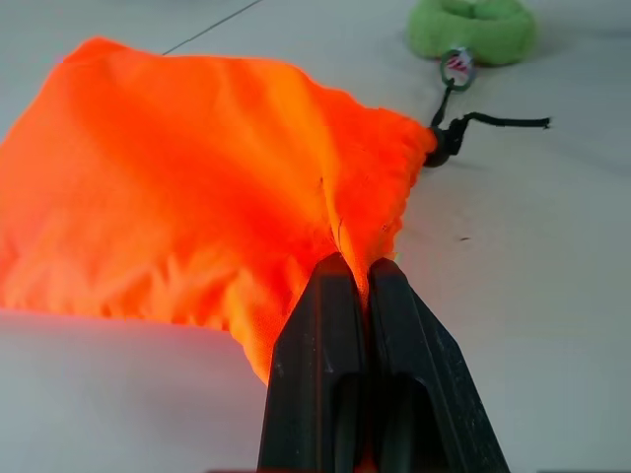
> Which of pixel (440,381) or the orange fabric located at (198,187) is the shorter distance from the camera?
Pixel (440,381).
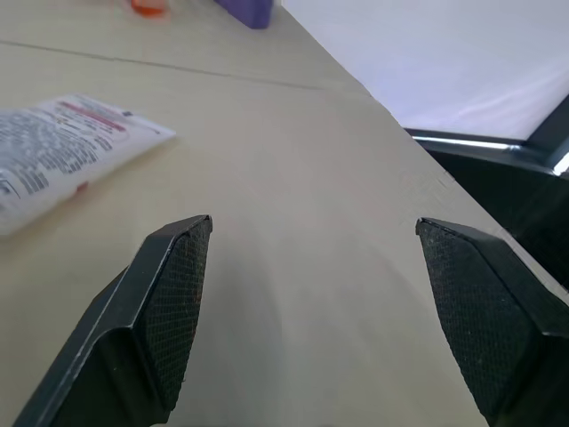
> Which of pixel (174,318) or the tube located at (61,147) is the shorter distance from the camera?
Pixel (174,318).
